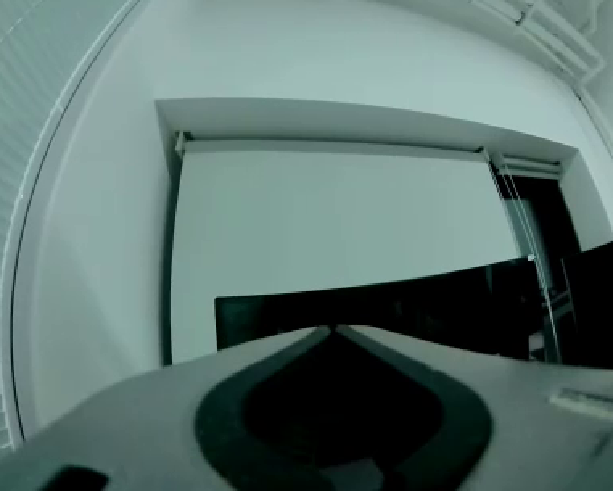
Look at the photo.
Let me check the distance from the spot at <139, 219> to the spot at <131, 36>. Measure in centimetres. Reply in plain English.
The segment joining the spot at <139, 219> and the spot at <131, 36> has a length of 45.4 centimetres.
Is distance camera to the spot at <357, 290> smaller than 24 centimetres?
no
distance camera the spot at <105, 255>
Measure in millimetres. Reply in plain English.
The spot at <105, 255> sits 422 millimetres from the camera.
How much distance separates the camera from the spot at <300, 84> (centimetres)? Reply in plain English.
Measured from the camera, the spot at <300, 84> is 65.0 centimetres away.
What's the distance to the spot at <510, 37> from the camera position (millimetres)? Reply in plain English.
The distance between the lens and the spot at <510, 37> is 1116 millimetres.
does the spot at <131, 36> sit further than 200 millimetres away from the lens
yes
